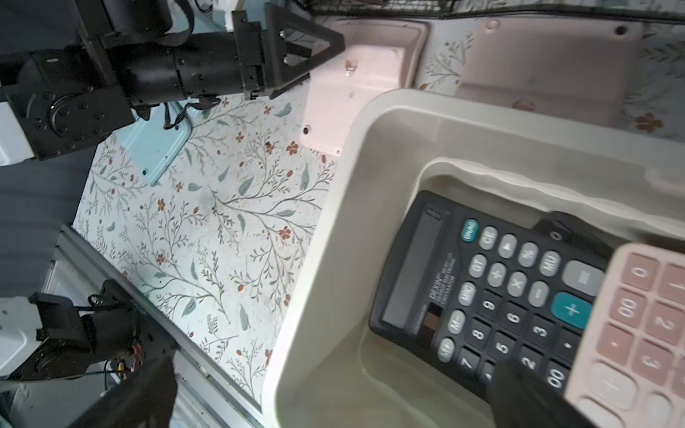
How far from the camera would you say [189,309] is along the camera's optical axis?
1.549ft

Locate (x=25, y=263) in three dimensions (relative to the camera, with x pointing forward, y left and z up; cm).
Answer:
(63.6, 60.3, -8.6)

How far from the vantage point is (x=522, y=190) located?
0.270m

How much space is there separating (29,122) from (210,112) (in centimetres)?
25.4

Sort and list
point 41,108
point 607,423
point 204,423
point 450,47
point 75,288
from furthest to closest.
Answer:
point 75,288 → point 204,423 → point 450,47 → point 41,108 → point 607,423

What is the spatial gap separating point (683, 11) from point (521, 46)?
0.345ft

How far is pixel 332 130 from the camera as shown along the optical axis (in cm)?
36.4

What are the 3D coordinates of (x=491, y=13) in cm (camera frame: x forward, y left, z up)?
(30.4, -13.9, 17.6)

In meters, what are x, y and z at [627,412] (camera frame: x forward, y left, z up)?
(0.203, -0.160, -0.103)

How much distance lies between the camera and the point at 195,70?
0.289 m

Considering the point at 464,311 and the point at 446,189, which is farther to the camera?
the point at 446,189

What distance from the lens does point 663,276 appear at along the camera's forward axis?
203 millimetres

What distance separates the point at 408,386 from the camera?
0.958 ft

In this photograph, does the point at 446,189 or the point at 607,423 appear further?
the point at 446,189

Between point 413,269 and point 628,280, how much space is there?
0.136 metres

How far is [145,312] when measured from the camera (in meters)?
0.516

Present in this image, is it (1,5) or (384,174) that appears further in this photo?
(1,5)

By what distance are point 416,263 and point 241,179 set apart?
0.267 metres

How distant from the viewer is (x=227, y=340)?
43.7 cm

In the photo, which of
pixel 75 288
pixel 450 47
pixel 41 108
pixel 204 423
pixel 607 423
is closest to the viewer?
pixel 607 423

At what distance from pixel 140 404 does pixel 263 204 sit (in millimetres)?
348

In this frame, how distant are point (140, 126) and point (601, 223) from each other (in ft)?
1.950

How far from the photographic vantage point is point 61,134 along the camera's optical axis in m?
0.258
